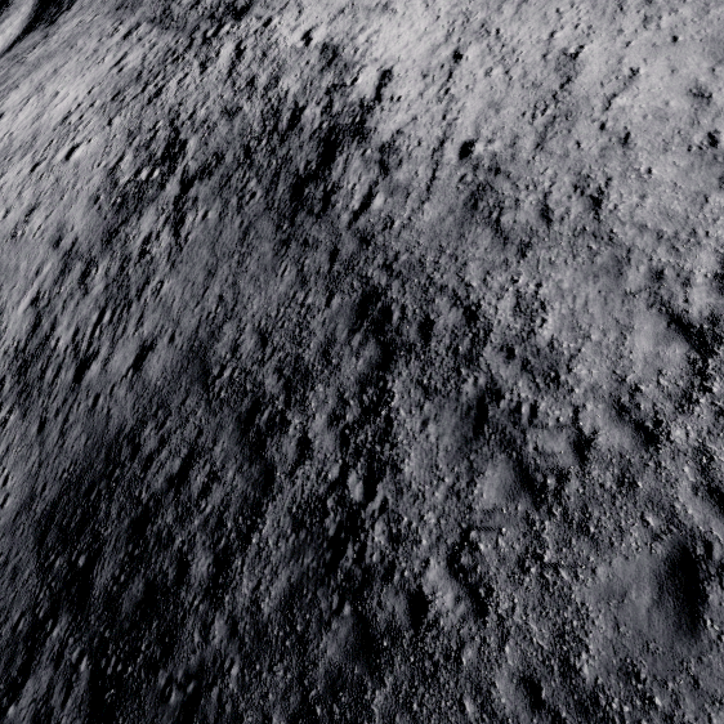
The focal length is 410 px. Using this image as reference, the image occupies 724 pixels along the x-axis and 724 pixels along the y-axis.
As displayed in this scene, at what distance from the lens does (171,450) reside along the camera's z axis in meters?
11.6

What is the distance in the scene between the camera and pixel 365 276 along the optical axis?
37.7ft

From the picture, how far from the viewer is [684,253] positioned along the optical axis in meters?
8.67

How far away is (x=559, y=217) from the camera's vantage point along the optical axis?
10142mm

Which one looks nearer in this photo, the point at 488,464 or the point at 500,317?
the point at 488,464

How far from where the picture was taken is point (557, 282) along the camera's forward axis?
9.34 m

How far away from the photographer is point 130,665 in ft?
31.1

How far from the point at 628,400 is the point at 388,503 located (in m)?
4.93

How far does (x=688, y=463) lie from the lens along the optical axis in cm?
699

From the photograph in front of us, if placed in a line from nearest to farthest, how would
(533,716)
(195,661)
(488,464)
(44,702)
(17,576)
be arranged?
(533,716) → (488,464) → (195,661) → (44,702) → (17,576)

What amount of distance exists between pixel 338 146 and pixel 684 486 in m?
14.1

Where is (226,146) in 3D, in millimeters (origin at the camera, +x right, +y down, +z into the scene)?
(-5983, -9481, 17727)

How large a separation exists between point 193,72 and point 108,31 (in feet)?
71.4

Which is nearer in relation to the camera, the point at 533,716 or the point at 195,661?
the point at 533,716

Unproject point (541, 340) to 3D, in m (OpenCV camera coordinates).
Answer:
(3.78, -0.46, 8.83)

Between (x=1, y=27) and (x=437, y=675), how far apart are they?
371 ft

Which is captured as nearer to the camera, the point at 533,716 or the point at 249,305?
the point at 533,716

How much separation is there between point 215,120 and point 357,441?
58.8ft

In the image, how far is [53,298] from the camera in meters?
17.5

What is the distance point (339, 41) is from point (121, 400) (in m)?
18.6

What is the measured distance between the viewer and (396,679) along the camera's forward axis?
23.6 feet

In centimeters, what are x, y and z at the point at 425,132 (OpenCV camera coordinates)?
(208, -757, 1349)

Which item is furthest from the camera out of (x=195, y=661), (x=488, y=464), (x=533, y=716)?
(x=195, y=661)
